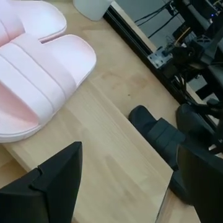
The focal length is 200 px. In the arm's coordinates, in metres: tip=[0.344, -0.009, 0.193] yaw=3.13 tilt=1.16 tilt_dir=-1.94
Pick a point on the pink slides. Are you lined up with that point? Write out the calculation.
Pink slides: at (4, 68)
Where the gripper would land if it went straight down: (15, 215)
Gap right in the image ≈ -0.075 m
Gap up in the image ≈ 0.118 m
Image right, in the arm's axes = (cos(yaw), sin(yaw)) = (cos(3.13), sin(3.13)) = (-1.000, 0.012)
Image up, in the arm's axes = (-sin(yaw), cos(yaw)) = (-0.012, -1.000)
Move = gap right × image right + gap up × image up = -0.075 × (-1.000, 0.012) + 0.118 × (-0.012, -1.000) = (0.074, -0.119) m
Goal = tip + move = (0.344, -0.009) + (0.074, -0.119) = (0.418, -0.128) m
Distance to move = √(0.074² + (-0.119)²) = 0.140 m
Lined up (within 0.02 m)? 0.140 ≥ 0.02, so no
